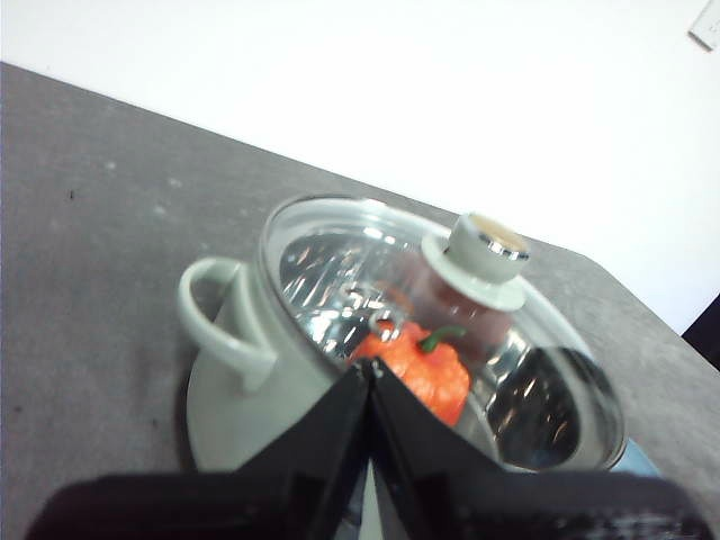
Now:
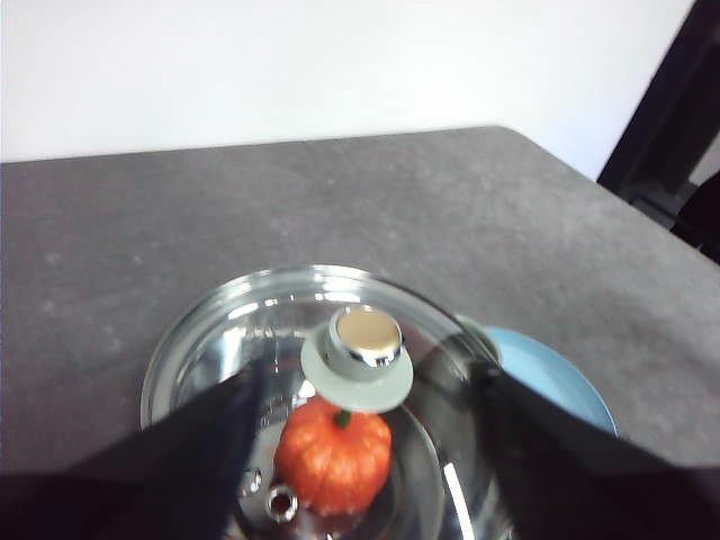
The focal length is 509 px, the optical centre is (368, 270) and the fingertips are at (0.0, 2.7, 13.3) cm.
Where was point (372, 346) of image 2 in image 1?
[500, 238]
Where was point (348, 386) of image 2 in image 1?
[464, 277]
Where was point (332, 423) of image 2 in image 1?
[415, 347]
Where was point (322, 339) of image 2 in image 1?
[443, 240]
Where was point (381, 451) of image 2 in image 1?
[459, 389]
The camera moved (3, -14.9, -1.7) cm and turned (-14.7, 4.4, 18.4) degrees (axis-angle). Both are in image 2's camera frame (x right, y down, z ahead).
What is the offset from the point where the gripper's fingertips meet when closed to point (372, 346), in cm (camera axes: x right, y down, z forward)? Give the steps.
Same point in image 1: (500, 238)
Lens distortion: small
Corrected for the turn = (500, 238) rotated by (14.7, -4.4, -18.4) degrees = (427, 69)
Disparity in y = 69 - 346 = -277 px
Pixels from centre = 69 - 270 = -201 px
Depth = (focal length * move down - pixels from centre * move ahead) / disparity = (509 * (-14.9) - (-201) * (-1.7)) / (-277) = (-7584.1 - 341.7) / (-277) = -7925.8 / (-277) = 28.6 cm
Right of the camera = (x - centre x) * depth / focal length = (372 - 368) * 28.6 / 509 = 0.2 cm
Down from the camera = (y - centre y) * depth / focal length = (346 - 270) * 28.6 / 509 = 4.3 cm
Offset = (right, down, depth) - fingertips = (0.2, 4.3, 28.6) - (0.0, 2.7, 13.3) = (0.2, 1.6, 15.3) cm
Is that point where the fingertips would close? no
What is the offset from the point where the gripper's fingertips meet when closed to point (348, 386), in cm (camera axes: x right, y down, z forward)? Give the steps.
Same point in image 1: (464, 277)
Lens distortion: small
Corrected for the turn = (464, 277) rotated by (14.7, -4.4, -18.4) degrees = (403, 121)
Disparity in y = 121 - 386 = -265 px
Pixels from centre = 121 - 270 = -149 px
Depth = (focal length * move down - pixels from centre * move ahead) / disparity = (509 * (-14.9) - (-149) * (-1.7)) / (-265) = (-7584.1 - 253.3) / (-265) = -7837.4 / (-265) = 29.6 cm
Right of the camera = (x - centre x) * depth / focal length = (348 - 368) * 29.6 / 509 = -1.2 cm
Down from the camera = (y - centre y) * depth / focal length = (386 - 270) * 29.6 / 509 = 6.7 cm
Offset = (right, down, depth) - fingertips = (-1.2, 6.7, 29.6) - (0.0, 2.7, 13.3) = (-1.2, 4.0, 16.3) cm
Is that point where the fingertips would close? no
